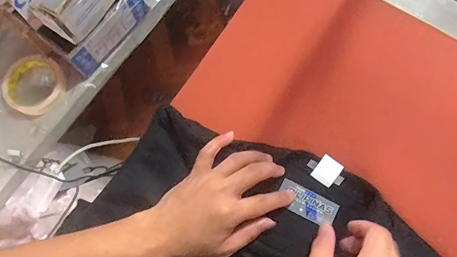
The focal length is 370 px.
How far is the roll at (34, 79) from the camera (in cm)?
59.6
